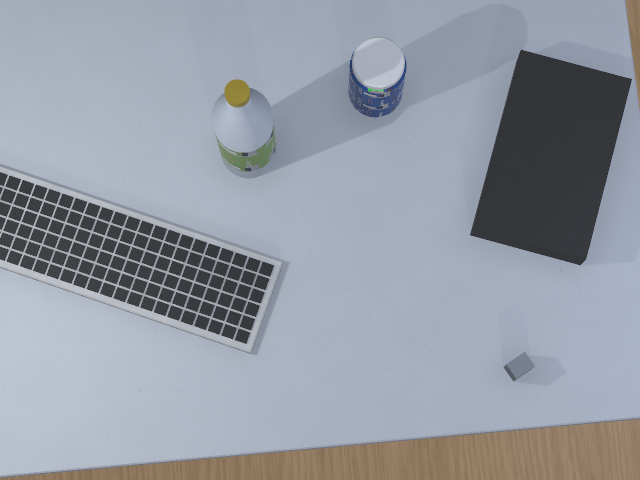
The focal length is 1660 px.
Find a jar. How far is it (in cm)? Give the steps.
Pixel: (376, 76)
Opposite edges: (349, 77), (404, 77)
Apparent size = 404 - 349 = 55 px
Real size ≈ 7.2 cm
Distance = focal length * real size / apparent size = 1660 * 7.2 / 55 = 217.3 cm
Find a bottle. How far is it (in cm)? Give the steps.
Pixel: (244, 130)
Opposite edges: (215, 132), (273, 124)
Apparent size = sqrt((273 - 215)^2 + (132 - 124)^2) = 59 px
Real size ≈ 7.2 cm
Distance = focal length * real size / apparent size = 1660 * 7.2 / 59 = 202.6 cm
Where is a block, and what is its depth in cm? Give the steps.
Pixel: (519, 366)
Opposite edges: (508, 374), (529, 359)
Apparent size = sqrt((529 - 508)^2 + (374 - 359)^2) = 26 px
Real size ≈ 3.4 cm
Distance = focal length * real size / apparent size = 1660 * 3.4 / 26 = 217.1 cm
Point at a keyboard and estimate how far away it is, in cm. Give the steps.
Pixel: (134, 261)
Opposite edges: (110, 305), (142, 214)
Apparent size = sqrt((142 - 110)^2 + (305 - 214)^2) = 96 px
Real size ≈ 12.9 cm
Distance = focal length * real size / apparent size = 1660 * 12.9 / 96 = 223.1 cm
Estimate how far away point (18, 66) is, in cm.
228.1
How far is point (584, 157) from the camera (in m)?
2.20
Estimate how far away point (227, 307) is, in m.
2.21
